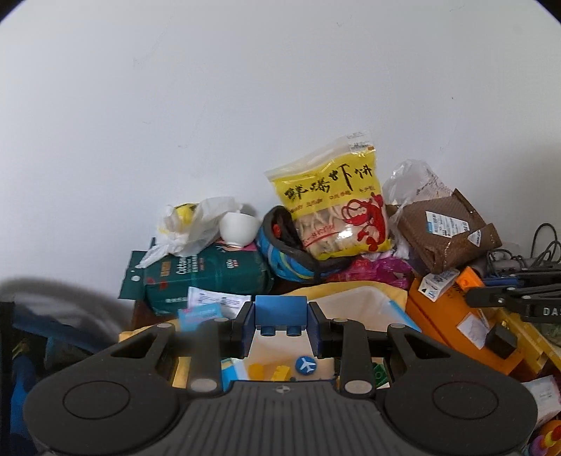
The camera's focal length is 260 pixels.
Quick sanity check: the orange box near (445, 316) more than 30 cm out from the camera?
yes
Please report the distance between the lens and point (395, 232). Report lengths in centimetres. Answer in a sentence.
The distance from the camera to point (395, 232) comes out to 58.3 cm.
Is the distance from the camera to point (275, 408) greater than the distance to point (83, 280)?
no
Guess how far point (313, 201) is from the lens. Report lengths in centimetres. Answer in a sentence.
The z-distance from the camera to point (313, 201) is 60.4 cm.
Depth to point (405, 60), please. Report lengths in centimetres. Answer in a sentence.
Seen from the camera, point (405, 60) lies at a depth of 51.8 cm.
